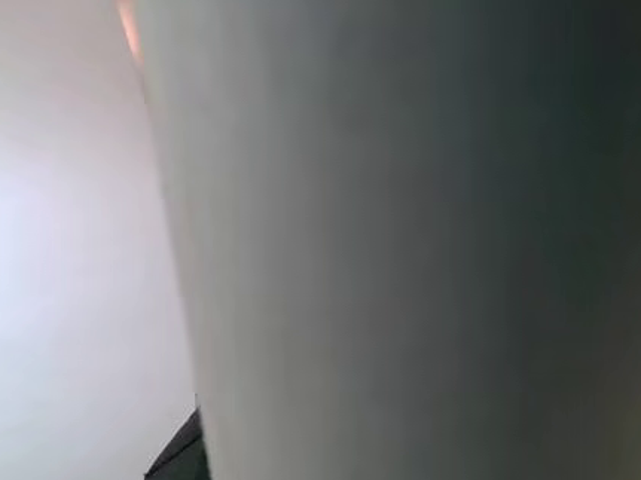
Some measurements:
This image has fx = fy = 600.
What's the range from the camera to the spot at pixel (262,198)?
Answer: 4.6 centimeters
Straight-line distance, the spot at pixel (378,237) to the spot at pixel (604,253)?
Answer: 1.5 centimeters
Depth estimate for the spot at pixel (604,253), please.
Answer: 4.0 centimeters
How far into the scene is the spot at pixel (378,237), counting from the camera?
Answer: 4.3 centimeters
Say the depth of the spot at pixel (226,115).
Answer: 4.7 centimeters
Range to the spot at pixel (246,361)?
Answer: 5.2 centimeters
